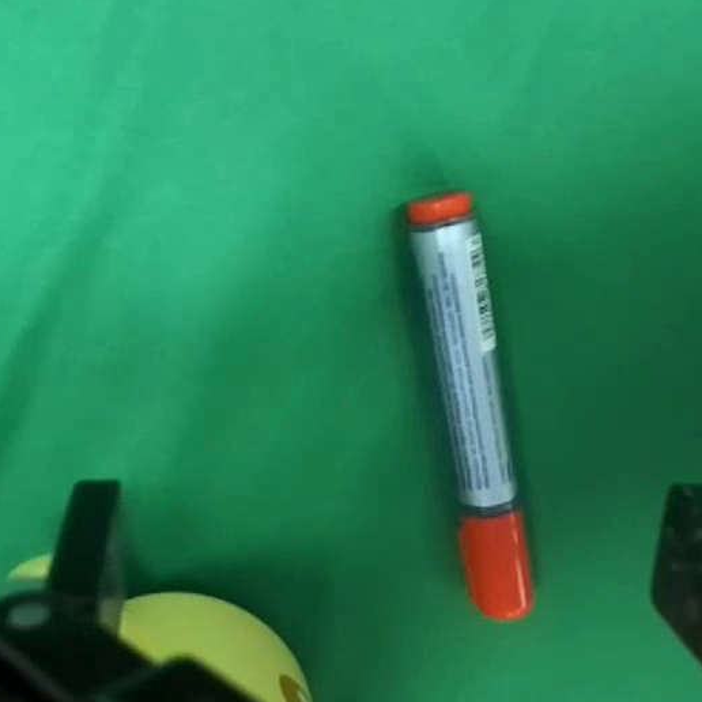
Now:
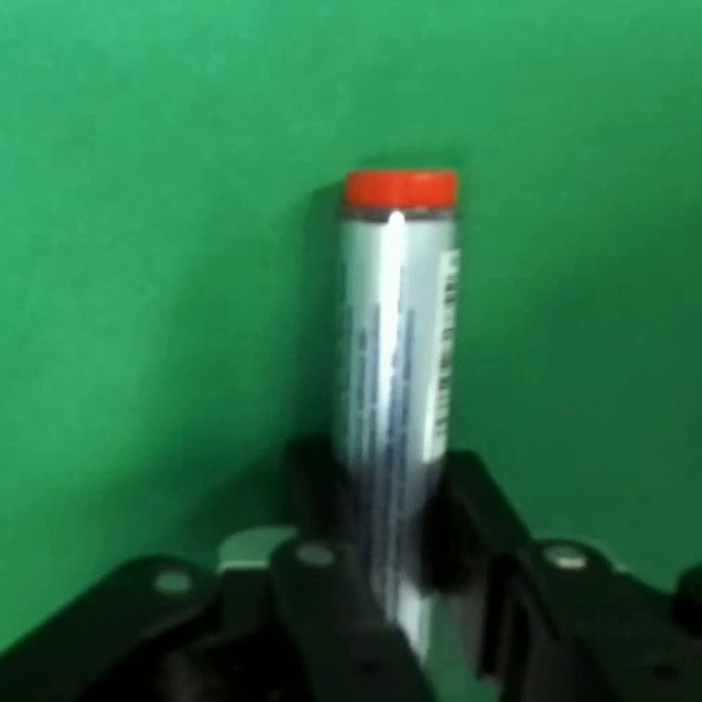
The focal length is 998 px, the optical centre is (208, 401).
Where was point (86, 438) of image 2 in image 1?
[331, 289]
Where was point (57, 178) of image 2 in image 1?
[335, 137]
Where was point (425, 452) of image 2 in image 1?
moved
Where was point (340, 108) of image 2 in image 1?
[506, 107]
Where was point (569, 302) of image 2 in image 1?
[636, 236]
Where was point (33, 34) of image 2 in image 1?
[333, 54]
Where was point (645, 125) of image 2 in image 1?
[698, 130]
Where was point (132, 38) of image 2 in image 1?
[388, 59]
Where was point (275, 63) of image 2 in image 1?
[470, 78]
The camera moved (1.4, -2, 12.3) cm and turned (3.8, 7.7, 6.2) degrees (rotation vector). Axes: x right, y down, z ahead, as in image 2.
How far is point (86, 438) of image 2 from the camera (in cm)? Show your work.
Match in image 1: (331, 289)
Lens distortion: small
With the camera's turn undone = (331, 289) rotated by (-3.8, -7.7, -6.2) degrees = (187, 351)
Parallax in x = 187 - 86 = 101 px
Pixels from centre = 187 - 208 = -21 px
Depth = (focal length * move right - pixels from centre * move ahead) / parallax = (998 * 1.4 - (-21) * 12.3) / 101 = (1397.2 - (-258.3)) / 101 = 1655.5 / 101 = 16.4 cm
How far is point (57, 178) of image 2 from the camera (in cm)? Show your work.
Match in image 1: (335, 137)
Lens distortion: small
With the camera's turn undone = (335, 137) rotated by (-3.8, -7.7, -6.2) degrees = (174, 203)
Parallax in x = 174 - 57 = 117 px
Pixels from centre = 174 - 208 = -34 px
Depth = (focal length * move right - pixels from centre * move ahead) / parallax = (998 * 1.4 - (-34) * 12.3) / 117 = (1397.2 - (-418.2)) / 117 = 1815.4 / 117 = 15.5 cm
